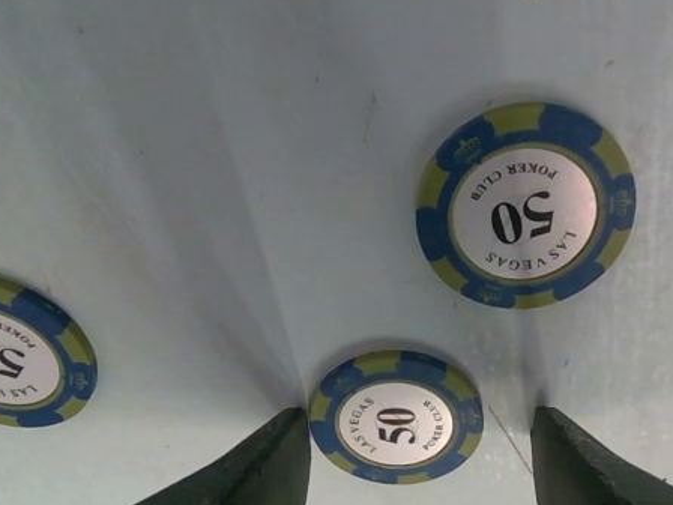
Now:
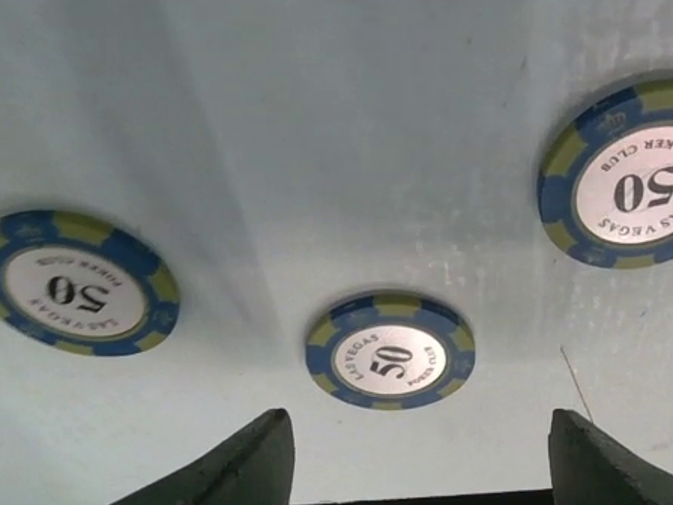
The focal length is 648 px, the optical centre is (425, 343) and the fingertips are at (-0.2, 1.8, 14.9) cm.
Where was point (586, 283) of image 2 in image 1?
[494, 328]
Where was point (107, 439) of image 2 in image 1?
out of view
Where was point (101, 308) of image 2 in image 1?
[19, 373]
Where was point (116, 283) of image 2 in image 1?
[30, 344]
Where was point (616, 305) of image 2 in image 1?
[535, 354]
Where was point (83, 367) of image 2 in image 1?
[13, 440]
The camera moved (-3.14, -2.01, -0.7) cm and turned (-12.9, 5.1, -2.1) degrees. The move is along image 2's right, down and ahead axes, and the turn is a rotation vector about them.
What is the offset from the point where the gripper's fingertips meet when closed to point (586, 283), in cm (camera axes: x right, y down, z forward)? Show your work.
In image 1: (494, 328)
Lens distortion: small
Corrected for the turn = (494, 328) rotated by (12.9, -5.1, 2.1) degrees = (440, 181)
Disparity in x = 440 - 586 = -146 px
Pixels from centre = 440 - 425 = 15 px
Depth = (focal length × move right - pixels from centre × move ahead) / disparity = (648 × (-3.14) - 15 × (-0.7)) / (-146) = (-2034.72 - (-10.5)) / (-146) = -2024.22 / (-146) = 13.9 cm
Right of the camera = (x - centre x) × depth / focal length = (586 - 425) × 13.9 / 648 = 3.5 cm
Down from the camera = (y - centre y) × depth / focal length = (283 - 343) × 13.9 / 648 = -1.3 cm
From the fingertips = (right, down, depth) - fingertips = (3.5, -1.3, 13.9) - (-0.2, 1.8, 14.9) = (3.7, -3.1, -1.0) cm
Between the fingers? no
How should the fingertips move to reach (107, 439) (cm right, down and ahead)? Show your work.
In image 1: out of view, so can't triangulate
Depth ≈ 17.9 cm
Right of the camera = (x - centre x) × depth / focal length = (107 - 425) × 17.9 / 648 = -8.8 cm
Down from the camera = (y - centre y) × depth / focal length = (439 - 343) × 17.9 / 648 = 2.7 cm
From the fingertips = (right, down, depth) - fingertips = (-8.8, 2.7, 17.9) - (-0.2, 1.8, 14.9) = (-8.6, 0.9, 3.0) cm
Between the fingers? no
